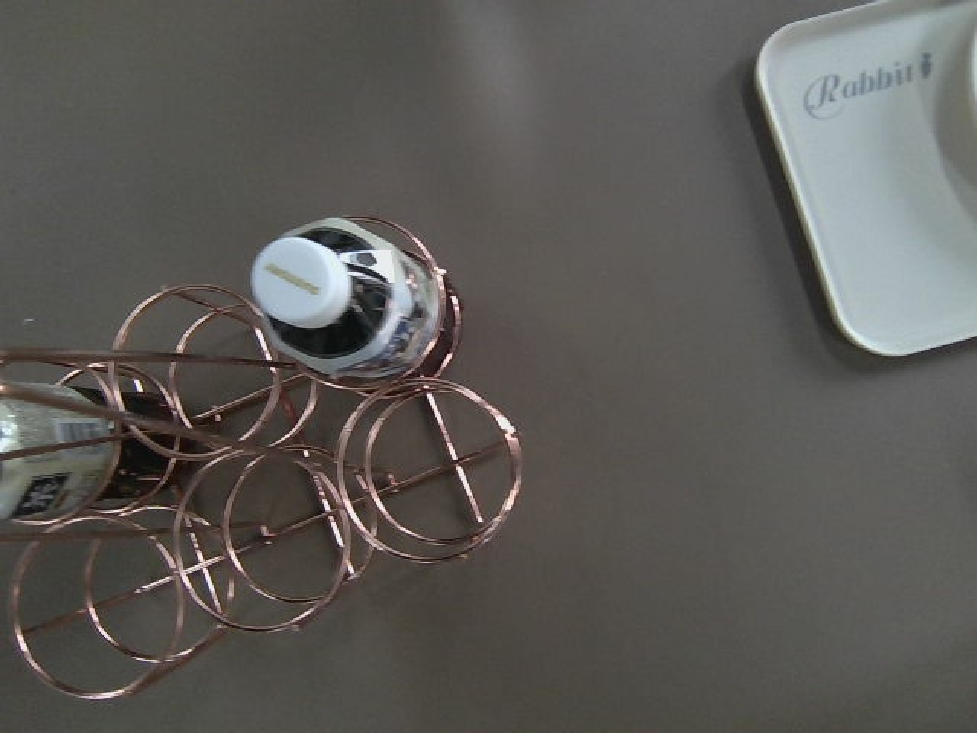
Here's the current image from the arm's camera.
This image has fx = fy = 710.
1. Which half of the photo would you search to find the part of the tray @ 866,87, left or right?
right
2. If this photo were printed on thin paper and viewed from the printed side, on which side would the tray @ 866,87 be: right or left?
right
